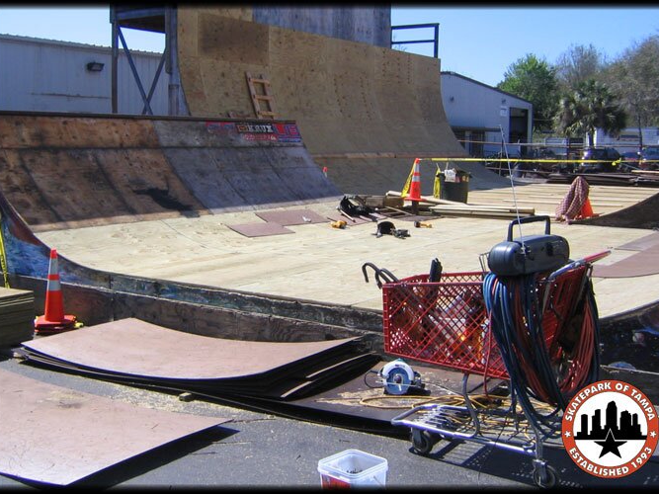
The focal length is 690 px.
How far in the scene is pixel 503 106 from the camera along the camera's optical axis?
4841 centimetres

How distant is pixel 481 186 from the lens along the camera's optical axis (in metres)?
24.0

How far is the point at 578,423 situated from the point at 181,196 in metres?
9.34

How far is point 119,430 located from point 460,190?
41.4ft

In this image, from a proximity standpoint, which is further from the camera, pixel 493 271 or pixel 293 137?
pixel 293 137

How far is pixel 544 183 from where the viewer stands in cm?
2715

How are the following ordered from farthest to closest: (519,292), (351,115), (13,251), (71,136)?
1. (351,115)
2. (71,136)
3. (13,251)
4. (519,292)

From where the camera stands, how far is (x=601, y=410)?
3.81 m

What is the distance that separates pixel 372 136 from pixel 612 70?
4143cm

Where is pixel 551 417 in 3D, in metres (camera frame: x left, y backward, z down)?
(-1.31, -4.04, 1.00)

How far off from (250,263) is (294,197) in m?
5.05

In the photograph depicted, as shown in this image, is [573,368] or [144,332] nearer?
[573,368]

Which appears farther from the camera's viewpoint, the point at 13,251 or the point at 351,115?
the point at 351,115

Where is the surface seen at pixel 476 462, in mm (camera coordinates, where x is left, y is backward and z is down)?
(-902, -4222, 1322)

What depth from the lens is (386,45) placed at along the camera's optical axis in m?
28.6

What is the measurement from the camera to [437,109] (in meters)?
27.9

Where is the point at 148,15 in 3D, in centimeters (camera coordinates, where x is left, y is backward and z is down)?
(524, -2001, -671)

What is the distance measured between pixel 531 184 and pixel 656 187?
5.12m

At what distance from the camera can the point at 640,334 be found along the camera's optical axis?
5.06 metres

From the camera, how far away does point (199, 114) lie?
1831cm

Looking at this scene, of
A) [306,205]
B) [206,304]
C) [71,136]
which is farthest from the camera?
[306,205]

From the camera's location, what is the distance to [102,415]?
490 cm

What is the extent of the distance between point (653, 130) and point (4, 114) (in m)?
53.1
